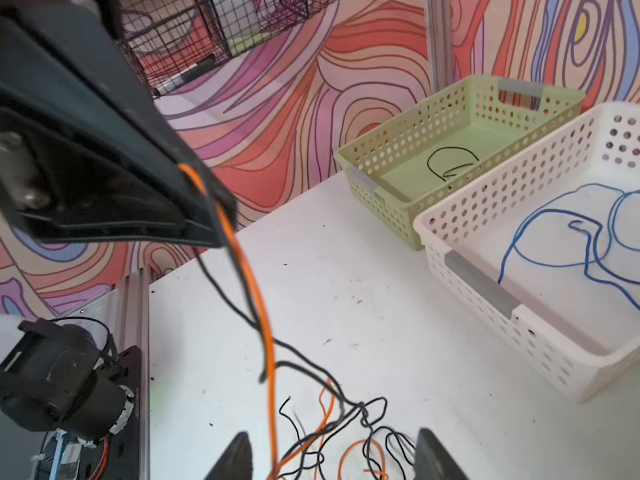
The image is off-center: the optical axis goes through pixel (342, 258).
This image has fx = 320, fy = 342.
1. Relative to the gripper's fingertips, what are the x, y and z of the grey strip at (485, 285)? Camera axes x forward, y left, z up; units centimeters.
(18.3, -13.7, 3.2)
